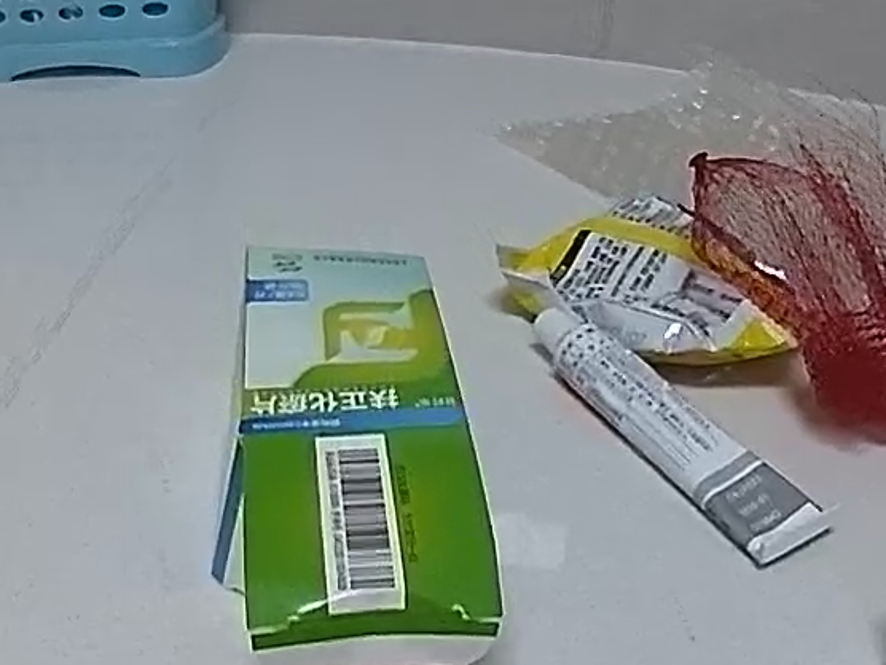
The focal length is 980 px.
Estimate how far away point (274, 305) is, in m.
0.231
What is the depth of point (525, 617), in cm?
22.5
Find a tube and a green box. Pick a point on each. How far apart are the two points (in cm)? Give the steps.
Tube: at (748, 501), depth ~ 25.3 cm
Green box: at (359, 544), depth ~ 18.0 cm
Offset across the image ~ 9.4 cm
Depth offset = 25.3 - 18.0 = 7.3 cm
Distance = sqrt(offset across the image**2 + depth offset**2) = sqrt(9.4**2 + 7.3**2) = 11.9 cm
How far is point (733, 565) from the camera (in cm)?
24.3
